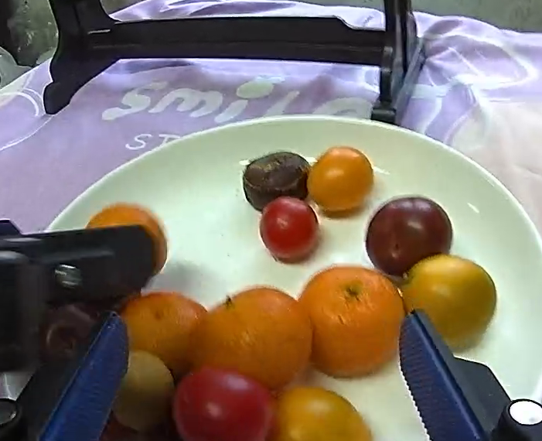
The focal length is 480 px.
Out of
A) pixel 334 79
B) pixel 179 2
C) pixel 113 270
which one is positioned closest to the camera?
pixel 113 270

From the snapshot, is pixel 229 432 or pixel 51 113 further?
pixel 51 113

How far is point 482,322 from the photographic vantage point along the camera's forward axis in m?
0.176

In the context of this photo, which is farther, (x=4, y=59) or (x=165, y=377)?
(x=4, y=59)

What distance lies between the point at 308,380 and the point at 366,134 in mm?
156

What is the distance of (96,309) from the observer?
193 mm

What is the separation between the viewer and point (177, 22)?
1.373 feet

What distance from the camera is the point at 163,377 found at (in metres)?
0.157

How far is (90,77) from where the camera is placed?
0.487 metres

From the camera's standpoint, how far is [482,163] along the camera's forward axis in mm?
277

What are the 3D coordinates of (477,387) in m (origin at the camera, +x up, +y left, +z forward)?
(-0.033, -0.040, 0.084)

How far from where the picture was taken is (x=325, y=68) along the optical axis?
1.325 feet

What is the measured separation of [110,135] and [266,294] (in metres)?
0.261

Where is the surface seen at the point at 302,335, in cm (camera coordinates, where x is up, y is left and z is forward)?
(-4.0, -1.1, 16.2)

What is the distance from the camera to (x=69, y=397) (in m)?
0.079

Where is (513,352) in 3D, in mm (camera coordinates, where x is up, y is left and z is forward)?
(-54, -97, 169)

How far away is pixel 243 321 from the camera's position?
0.158 metres

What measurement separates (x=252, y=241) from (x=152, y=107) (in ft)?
0.654

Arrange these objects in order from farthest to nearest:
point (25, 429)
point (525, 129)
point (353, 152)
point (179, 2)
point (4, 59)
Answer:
point (4, 59) → point (179, 2) → point (525, 129) → point (353, 152) → point (25, 429)

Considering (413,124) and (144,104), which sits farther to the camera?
(144,104)

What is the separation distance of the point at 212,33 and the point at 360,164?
23.1cm

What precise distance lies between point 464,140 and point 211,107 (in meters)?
0.200

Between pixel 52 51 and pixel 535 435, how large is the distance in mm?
1468
